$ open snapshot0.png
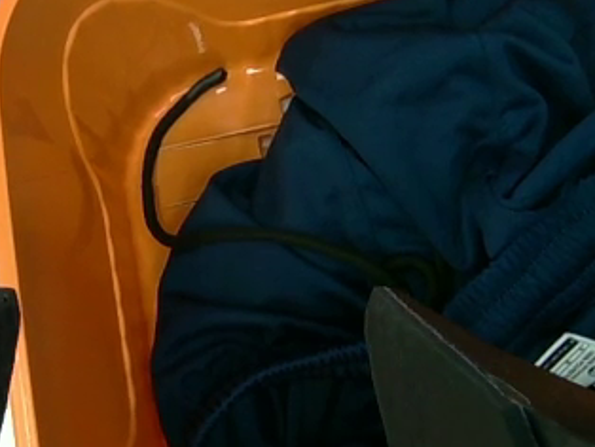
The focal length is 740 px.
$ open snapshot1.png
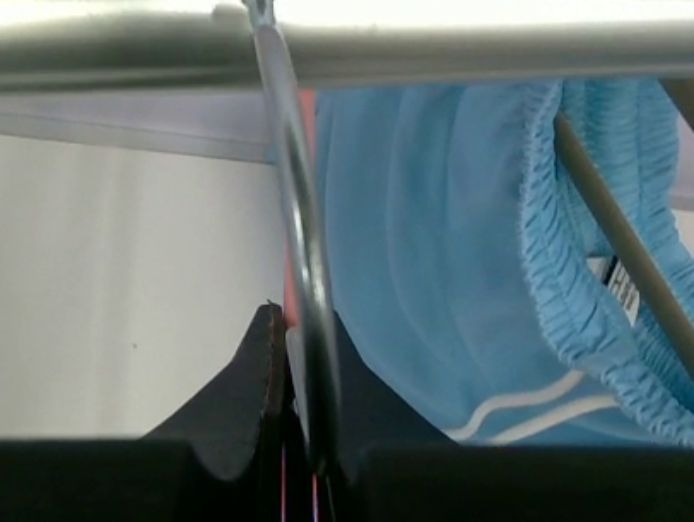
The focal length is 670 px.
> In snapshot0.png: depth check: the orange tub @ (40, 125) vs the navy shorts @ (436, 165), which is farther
The navy shorts.
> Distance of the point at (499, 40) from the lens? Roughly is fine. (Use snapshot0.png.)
319 millimetres.
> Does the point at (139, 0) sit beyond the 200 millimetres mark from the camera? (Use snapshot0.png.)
Yes.
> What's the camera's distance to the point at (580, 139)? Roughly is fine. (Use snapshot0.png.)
305 millimetres.
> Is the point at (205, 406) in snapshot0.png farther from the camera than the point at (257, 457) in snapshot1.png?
Yes.
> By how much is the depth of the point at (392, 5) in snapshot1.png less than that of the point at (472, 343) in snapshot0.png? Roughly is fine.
29 millimetres.
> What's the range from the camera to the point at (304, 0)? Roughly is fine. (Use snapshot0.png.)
359 millimetres.
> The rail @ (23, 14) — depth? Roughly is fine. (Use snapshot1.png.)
74 millimetres.
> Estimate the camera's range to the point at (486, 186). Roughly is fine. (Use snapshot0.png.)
313 millimetres.
